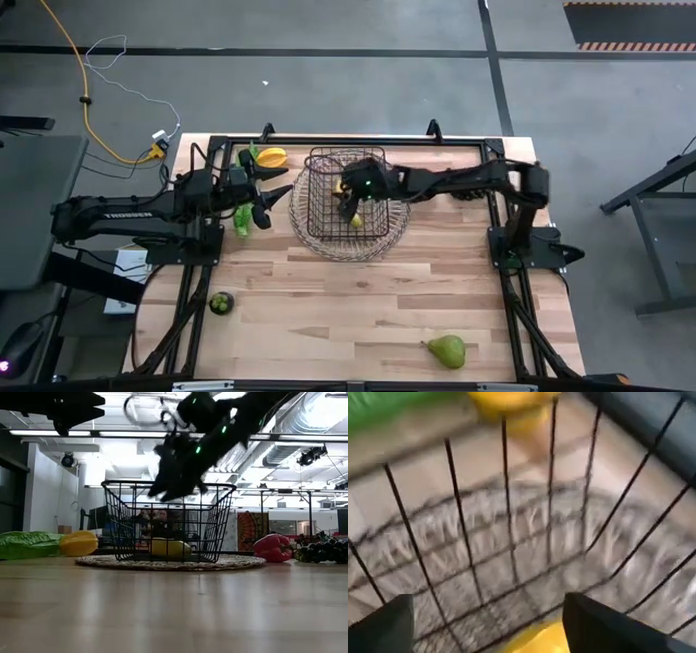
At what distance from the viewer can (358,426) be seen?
1.060ft

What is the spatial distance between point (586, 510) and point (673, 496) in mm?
72

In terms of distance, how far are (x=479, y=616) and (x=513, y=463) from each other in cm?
14.9

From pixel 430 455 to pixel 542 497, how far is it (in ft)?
0.37

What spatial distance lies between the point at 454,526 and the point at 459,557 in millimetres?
30

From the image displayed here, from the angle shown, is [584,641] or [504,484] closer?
[584,641]

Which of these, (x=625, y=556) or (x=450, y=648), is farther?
(x=625, y=556)

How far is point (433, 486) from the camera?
0.30 m

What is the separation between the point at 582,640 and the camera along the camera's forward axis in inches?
3.73

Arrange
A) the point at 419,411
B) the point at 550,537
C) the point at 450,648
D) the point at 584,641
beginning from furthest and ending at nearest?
the point at 419,411, the point at 550,537, the point at 450,648, the point at 584,641

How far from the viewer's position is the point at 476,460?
1.066ft

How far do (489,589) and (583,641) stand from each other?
6.27 inches

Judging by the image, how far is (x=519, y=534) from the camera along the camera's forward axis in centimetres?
27.9

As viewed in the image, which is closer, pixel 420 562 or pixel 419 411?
pixel 420 562

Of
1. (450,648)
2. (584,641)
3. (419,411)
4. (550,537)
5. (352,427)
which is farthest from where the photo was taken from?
(419,411)

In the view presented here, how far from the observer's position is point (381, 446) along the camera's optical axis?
12.95 inches

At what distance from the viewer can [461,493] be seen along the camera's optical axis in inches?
11.73

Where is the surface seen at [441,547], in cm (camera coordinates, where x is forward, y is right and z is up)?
(26.5, -6.2, -1.9)

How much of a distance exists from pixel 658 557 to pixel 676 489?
0.07m

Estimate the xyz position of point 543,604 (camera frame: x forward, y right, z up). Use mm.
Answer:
(245, 14, -56)

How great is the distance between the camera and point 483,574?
10.04 inches

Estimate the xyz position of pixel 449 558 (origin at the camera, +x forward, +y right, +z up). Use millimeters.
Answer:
(260, -55, -27)

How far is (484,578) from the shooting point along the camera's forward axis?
9.97 inches
